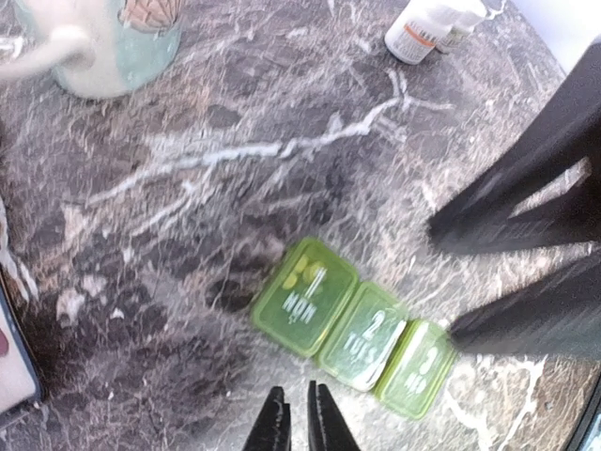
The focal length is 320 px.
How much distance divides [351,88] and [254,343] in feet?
0.48

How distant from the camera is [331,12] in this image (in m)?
0.19

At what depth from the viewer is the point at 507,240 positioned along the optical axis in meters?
0.08

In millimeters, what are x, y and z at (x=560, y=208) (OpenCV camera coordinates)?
(86, -6, 78)

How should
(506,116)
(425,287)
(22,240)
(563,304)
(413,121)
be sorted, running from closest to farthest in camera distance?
(563,304) → (22,240) → (425,287) → (413,121) → (506,116)

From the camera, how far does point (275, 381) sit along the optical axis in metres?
0.13

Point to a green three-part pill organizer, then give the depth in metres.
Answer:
(365, 334), 0.118 metres

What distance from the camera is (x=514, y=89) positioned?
0.793 ft

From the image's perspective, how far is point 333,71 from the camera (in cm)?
17.5

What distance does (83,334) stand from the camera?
109 millimetres

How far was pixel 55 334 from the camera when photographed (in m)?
0.10

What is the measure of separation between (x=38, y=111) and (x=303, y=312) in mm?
160

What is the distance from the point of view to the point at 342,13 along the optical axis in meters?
0.19

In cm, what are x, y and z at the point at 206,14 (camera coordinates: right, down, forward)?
(-5.2, -12.8, 16.1)

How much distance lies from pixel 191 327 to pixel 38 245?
0.08m

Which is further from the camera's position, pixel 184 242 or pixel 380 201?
pixel 380 201

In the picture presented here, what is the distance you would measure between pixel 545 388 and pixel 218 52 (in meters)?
0.32

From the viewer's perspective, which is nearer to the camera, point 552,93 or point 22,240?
point 22,240
